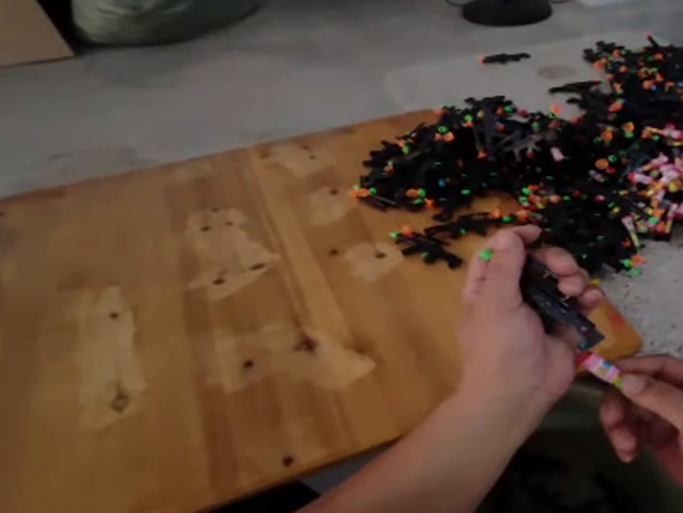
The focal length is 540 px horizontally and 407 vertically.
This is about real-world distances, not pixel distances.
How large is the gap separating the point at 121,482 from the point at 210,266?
1.062 ft

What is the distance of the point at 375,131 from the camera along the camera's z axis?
90.9 cm

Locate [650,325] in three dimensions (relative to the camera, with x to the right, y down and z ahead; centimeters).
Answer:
(32.3, 9.9, 51.7)

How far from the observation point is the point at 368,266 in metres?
0.684

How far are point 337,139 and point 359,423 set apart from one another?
0.604 meters

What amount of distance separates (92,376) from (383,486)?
17.86 inches

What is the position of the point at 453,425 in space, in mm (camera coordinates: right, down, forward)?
(61, 129, 305)

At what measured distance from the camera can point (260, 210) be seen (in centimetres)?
83.5

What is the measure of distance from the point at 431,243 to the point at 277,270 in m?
0.188

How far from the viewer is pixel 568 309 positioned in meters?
0.323

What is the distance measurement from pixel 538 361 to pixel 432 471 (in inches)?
3.94

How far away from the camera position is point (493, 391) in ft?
0.985

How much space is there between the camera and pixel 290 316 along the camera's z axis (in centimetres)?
65.7

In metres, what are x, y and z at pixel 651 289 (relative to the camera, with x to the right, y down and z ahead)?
(0.346, 0.050, 0.553)

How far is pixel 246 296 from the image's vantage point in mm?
705

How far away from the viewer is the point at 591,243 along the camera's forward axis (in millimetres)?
607

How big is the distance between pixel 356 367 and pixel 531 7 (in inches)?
110.21

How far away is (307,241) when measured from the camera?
75.4cm
